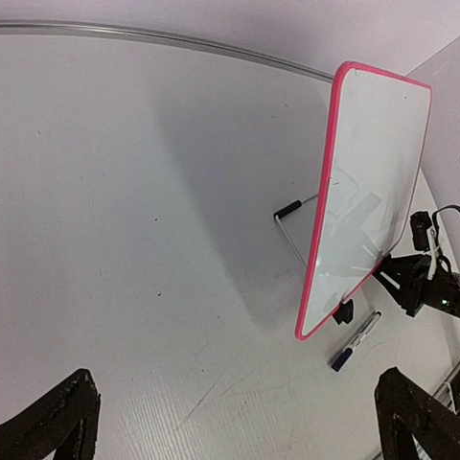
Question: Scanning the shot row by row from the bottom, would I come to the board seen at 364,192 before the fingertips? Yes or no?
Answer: No.

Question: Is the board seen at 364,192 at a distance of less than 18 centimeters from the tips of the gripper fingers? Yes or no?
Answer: No.

